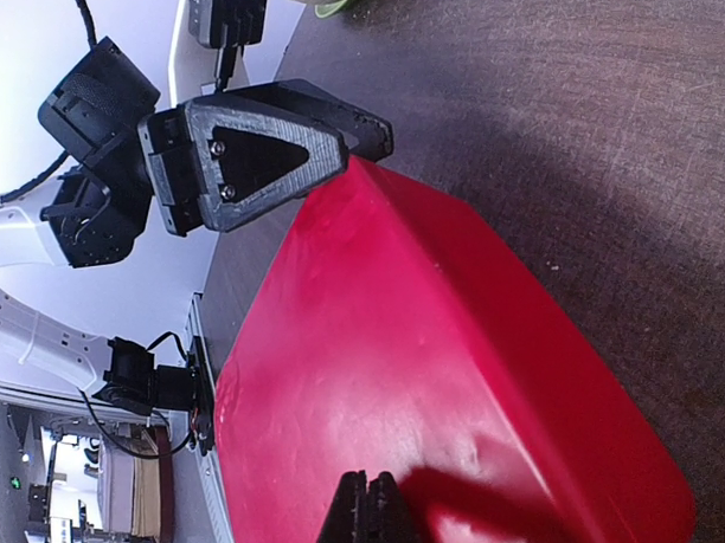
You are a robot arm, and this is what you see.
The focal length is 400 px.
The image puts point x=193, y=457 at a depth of 52.9 cm.
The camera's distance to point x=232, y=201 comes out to 17.6 cm.
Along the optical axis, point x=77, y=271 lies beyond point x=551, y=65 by 42.1 cm.
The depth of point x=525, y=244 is 14.9 cm.
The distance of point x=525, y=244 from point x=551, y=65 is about 8.2 cm.
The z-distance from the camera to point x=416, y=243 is 10.7 cm.
